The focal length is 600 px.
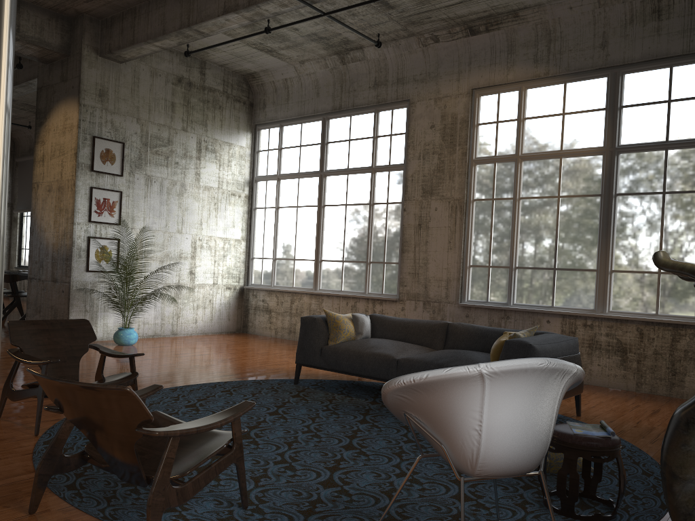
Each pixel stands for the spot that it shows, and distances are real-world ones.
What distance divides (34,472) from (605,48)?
27.2 feet

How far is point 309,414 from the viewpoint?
563cm

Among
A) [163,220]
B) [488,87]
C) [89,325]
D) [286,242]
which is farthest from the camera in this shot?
[286,242]

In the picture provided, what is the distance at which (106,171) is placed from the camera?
32.9 feet

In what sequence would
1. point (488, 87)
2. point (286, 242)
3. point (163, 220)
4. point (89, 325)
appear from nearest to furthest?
point (89, 325)
point (488, 87)
point (163, 220)
point (286, 242)

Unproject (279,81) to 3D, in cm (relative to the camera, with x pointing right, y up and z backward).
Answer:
(-135, 395, -1195)

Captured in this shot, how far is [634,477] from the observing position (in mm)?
4264

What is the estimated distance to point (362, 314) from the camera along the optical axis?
760cm

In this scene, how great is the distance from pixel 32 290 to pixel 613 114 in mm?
9694

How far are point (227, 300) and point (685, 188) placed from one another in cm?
830

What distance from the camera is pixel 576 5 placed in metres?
8.28

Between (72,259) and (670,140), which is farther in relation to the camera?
(72,259)

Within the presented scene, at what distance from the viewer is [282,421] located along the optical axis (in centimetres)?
532

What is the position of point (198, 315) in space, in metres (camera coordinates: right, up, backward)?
(-2.89, -0.68, -11.67)

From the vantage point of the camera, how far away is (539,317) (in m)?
8.68

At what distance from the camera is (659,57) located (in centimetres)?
779

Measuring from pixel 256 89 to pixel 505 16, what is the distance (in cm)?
549

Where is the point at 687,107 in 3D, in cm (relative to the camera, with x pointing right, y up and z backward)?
(432, 219, -765)

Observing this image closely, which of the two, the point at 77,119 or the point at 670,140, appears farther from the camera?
the point at 77,119

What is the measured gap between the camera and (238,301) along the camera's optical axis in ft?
40.9

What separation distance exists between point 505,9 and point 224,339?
285 inches

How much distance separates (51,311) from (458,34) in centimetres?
798
